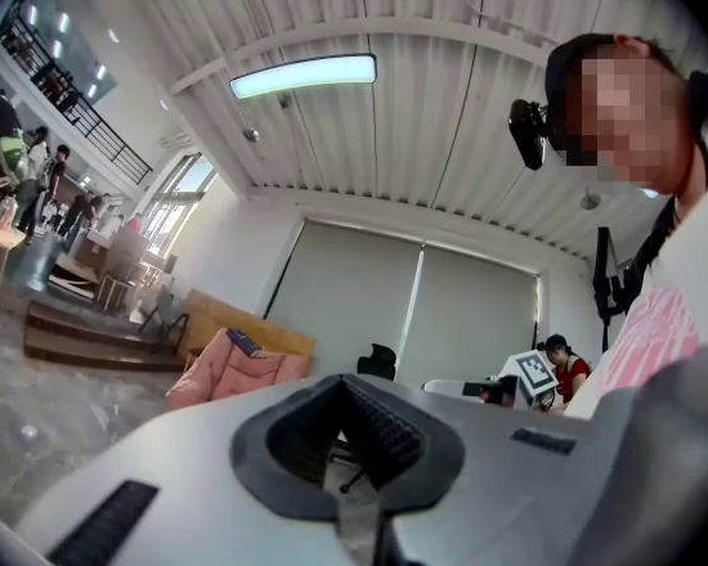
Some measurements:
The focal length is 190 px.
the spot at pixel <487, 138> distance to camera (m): 1.2
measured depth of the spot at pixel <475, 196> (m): 1.9
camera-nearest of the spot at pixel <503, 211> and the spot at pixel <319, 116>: spot at pixel <319, 116>
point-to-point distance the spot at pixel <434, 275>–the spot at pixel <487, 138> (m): 1.5
